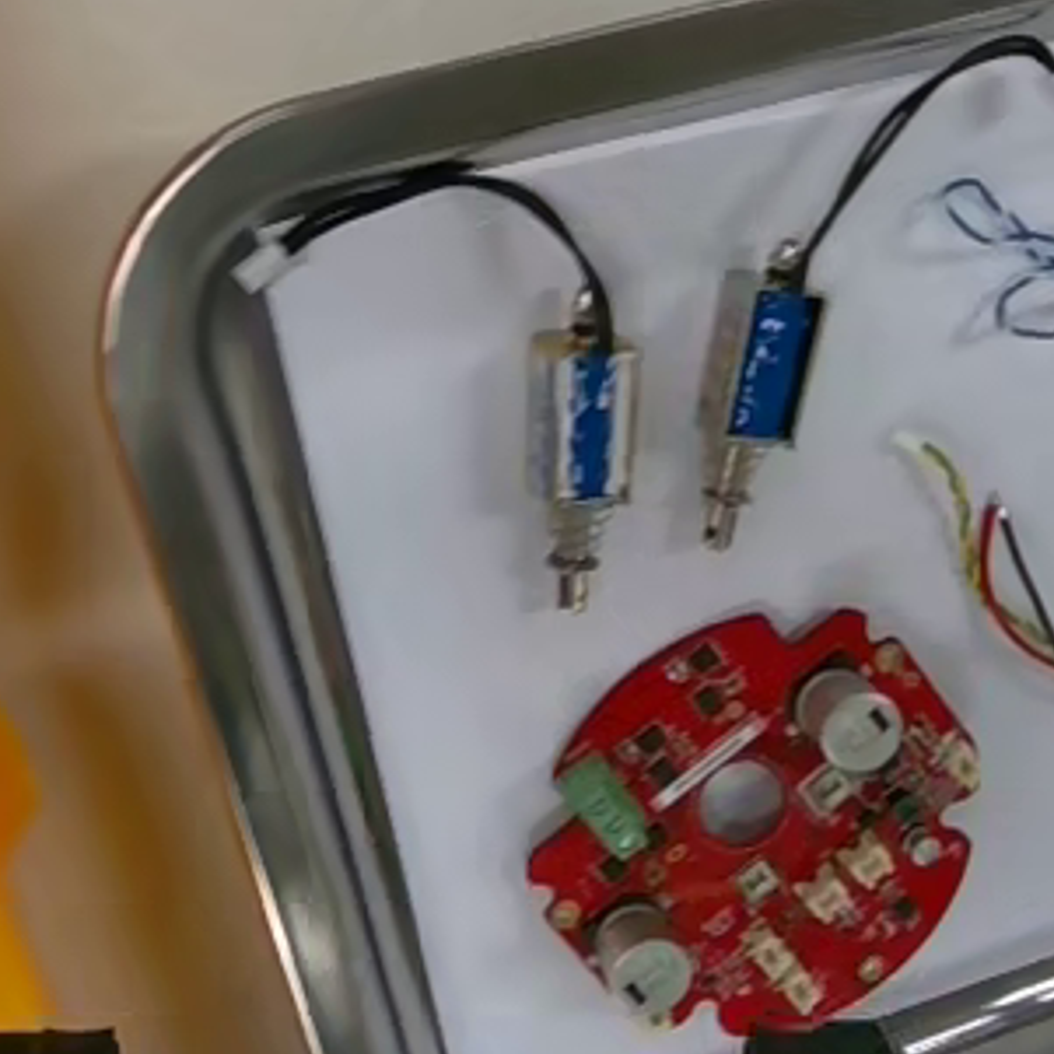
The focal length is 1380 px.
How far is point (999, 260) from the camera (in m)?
0.264
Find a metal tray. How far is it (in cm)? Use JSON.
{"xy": [285, 740], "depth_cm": 23.2}
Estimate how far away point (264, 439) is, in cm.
23.8
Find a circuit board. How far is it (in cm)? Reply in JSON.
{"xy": [761, 870], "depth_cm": 28.1}
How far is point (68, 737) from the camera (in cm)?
25.4
